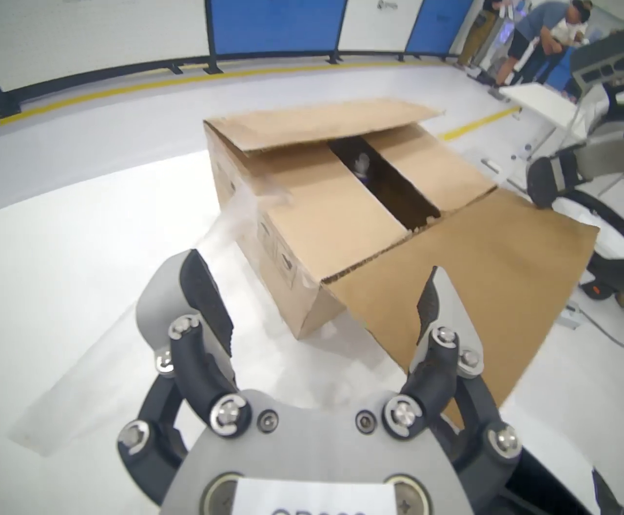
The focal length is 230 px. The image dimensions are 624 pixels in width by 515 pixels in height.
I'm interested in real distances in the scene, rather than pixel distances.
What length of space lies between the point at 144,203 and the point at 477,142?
9.352 ft

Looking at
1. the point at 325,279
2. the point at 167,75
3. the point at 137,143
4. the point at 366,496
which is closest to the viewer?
the point at 366,496

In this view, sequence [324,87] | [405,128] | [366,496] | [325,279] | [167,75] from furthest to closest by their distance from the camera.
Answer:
[324,87]
[167,75]
[405,128]
[325,279]
[366,496]

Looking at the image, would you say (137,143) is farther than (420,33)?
No

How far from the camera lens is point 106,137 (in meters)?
1.321

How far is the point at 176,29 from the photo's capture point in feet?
5.307

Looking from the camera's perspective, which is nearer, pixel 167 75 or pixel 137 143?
pixel 137 143

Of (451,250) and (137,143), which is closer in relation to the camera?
(451,250)

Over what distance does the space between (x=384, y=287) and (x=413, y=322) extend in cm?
3.0

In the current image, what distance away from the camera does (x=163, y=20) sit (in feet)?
5.013

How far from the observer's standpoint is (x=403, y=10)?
8.693 feet

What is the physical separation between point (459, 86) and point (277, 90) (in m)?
2.803

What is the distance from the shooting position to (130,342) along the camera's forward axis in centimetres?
26.5

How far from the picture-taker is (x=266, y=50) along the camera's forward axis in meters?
2.144

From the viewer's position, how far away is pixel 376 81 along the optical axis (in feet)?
8.492

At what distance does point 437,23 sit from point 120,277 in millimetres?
4792

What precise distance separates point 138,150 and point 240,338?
1586 mm

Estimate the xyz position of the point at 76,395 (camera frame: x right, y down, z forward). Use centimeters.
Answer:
(-26.0, 14.9, 22.9)

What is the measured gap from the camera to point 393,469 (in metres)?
0.048

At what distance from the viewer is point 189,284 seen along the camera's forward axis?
0.090 meters

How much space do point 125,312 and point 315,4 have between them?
3.071 metres

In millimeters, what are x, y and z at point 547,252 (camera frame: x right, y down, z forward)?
(218, -4, 210)

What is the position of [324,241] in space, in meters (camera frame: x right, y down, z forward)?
(0.006, -0.014, 0.200)
